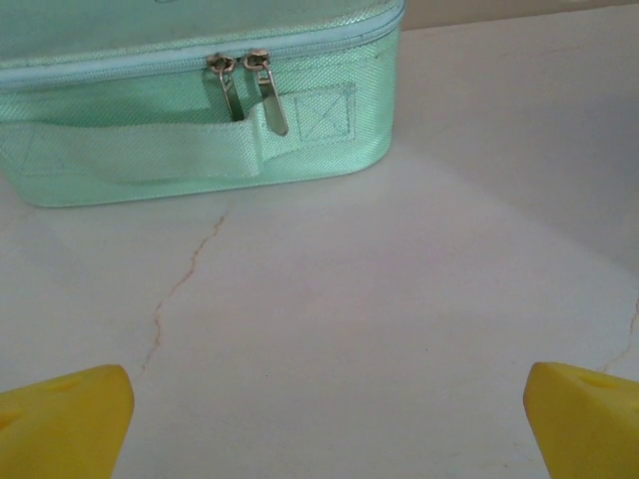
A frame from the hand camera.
the point at (108,441) / the mint-green zippered fabric case @ (190,110) distance = 14.9 cm
the point at (598,80) / the point at (247,355) distance = 30.8 cm
the point at (293,394) / the point at (90,328) distance = 10.4 cm
